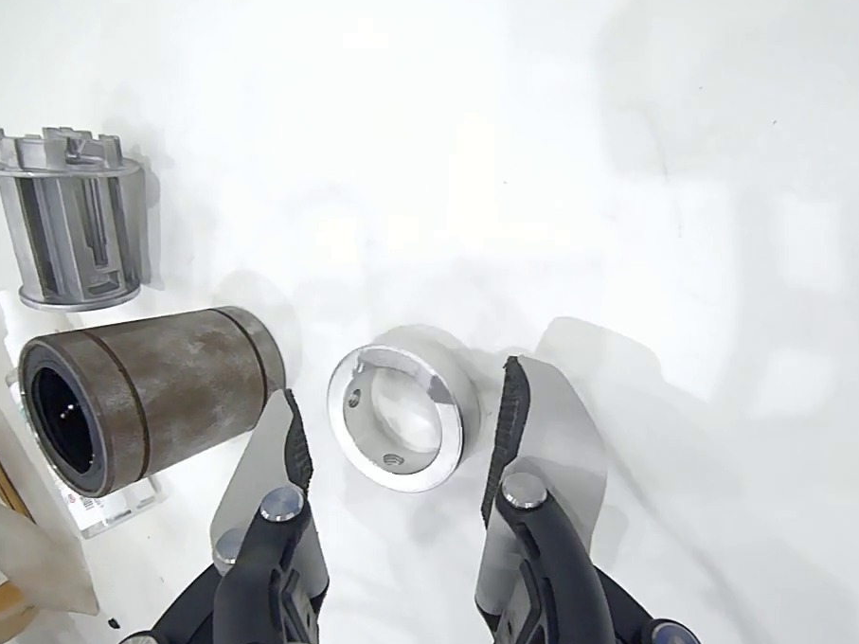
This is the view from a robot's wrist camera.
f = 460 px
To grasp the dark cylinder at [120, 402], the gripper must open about 4.7cm.
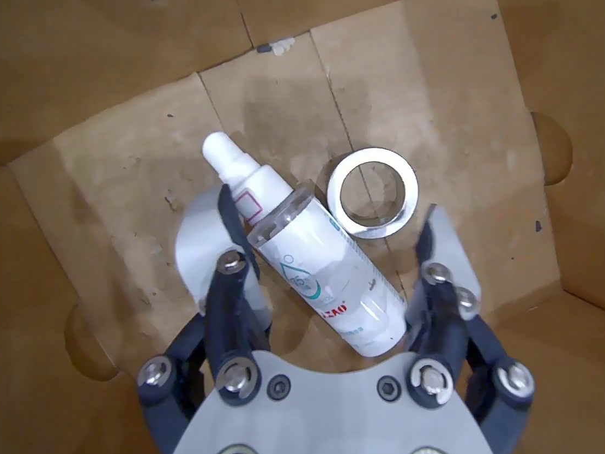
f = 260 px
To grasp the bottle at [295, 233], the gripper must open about 3.5cm.
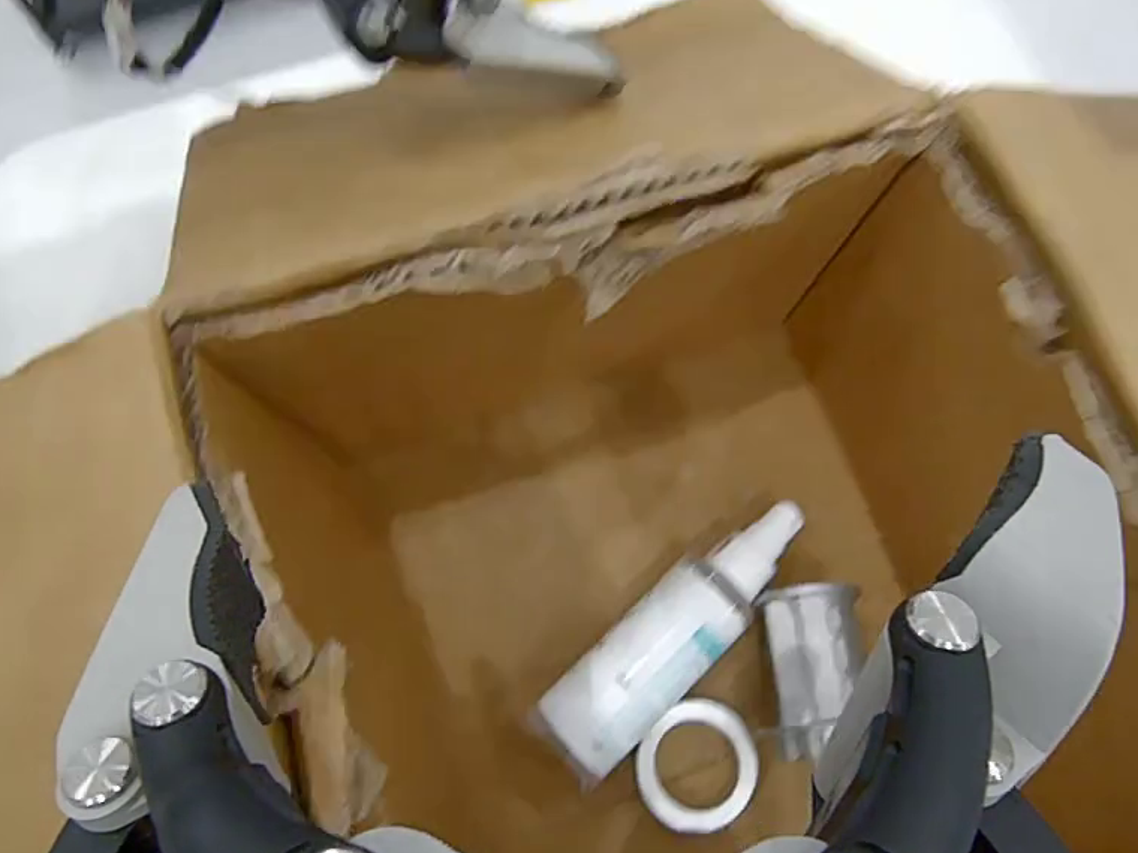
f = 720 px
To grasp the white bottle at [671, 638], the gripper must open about 3.7cm.
